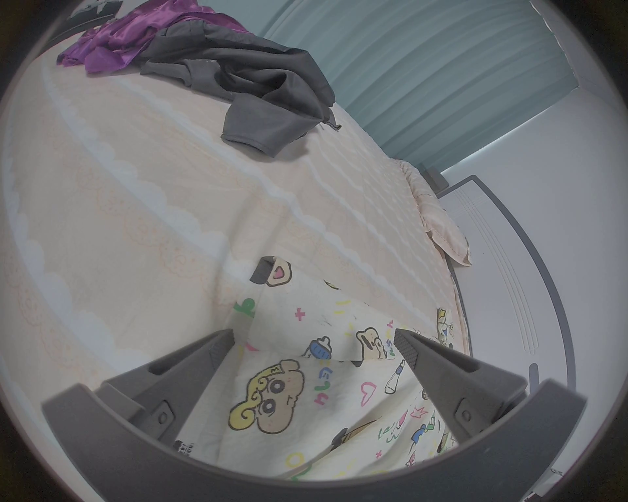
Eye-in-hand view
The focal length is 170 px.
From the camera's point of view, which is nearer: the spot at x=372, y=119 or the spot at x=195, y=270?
Closer: the spot at x=195, y=270

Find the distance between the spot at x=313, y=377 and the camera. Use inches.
Approximately 3.8 inches.

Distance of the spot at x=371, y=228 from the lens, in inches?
9.6 inches, roughly.

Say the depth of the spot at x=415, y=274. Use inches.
The depth is 12.2 inches.

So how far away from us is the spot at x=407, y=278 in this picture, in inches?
Maybe 10.6 inches.

